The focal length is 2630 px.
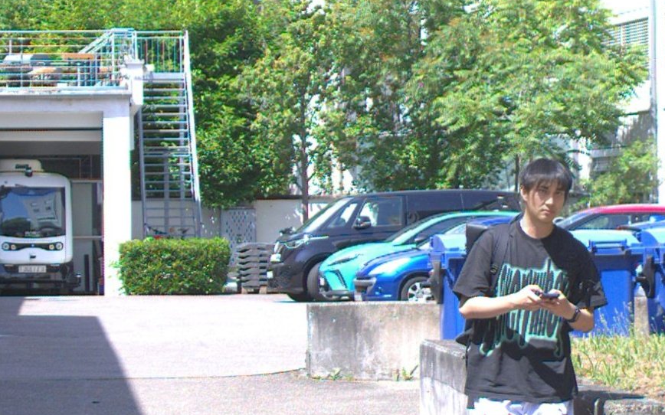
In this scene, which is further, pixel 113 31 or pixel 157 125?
pixel 113 31

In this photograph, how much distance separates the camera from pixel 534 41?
57.3 metres

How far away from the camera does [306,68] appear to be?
58242mm

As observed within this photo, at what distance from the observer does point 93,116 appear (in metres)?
51.7

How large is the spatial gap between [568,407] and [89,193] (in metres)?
43.1

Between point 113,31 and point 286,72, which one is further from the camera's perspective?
point 113,31

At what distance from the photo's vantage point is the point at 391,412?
19.5 metres

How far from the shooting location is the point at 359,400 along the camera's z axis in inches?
818

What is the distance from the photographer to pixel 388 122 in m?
57.5

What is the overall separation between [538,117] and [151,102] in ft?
30.0

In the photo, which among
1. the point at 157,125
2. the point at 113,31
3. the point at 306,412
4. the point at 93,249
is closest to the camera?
the point at 306,412

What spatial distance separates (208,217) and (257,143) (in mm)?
2898

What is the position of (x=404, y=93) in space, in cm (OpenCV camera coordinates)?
(166, -263, 6117)

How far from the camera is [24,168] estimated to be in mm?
53683

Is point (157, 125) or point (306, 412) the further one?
point (157, 125)

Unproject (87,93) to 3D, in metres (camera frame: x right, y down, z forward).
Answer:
(-4.73, -2.18, 50.90)

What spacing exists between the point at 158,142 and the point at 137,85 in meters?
5.84

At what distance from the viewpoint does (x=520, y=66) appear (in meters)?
56.6

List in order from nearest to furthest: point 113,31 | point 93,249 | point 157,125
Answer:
point 93,249 → point 157,125 → point 113,31

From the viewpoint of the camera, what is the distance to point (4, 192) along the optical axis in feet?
168

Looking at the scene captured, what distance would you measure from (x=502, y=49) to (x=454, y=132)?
2.33 meters

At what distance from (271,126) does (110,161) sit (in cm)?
392

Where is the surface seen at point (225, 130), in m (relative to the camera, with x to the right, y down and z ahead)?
(-2.52, -1.82, 62.20)
